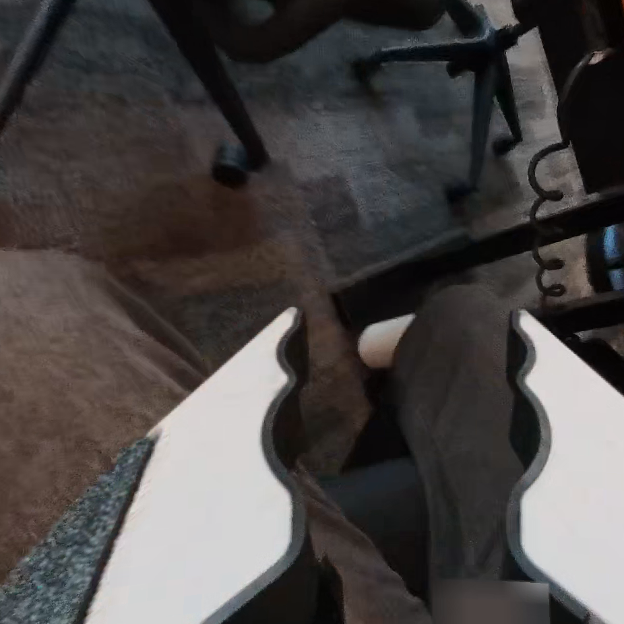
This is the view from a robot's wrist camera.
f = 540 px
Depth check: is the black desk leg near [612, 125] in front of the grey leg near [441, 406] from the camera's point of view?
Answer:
No
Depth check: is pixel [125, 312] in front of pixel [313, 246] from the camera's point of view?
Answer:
Yes
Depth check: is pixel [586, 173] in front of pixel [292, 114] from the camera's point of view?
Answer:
Yes
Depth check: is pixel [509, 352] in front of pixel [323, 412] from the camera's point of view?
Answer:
Yes
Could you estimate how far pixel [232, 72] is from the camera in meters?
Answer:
About 1.073 meters
